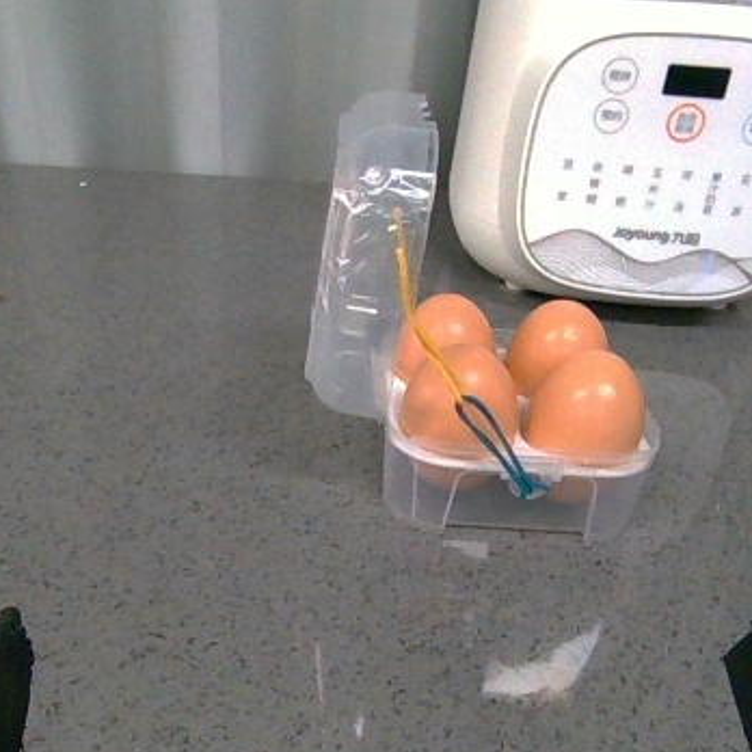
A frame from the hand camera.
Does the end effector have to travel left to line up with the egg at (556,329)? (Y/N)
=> N
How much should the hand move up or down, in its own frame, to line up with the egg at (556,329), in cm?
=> down 5.4 centimetres
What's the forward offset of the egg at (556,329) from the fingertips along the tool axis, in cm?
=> 24.0 centimetres
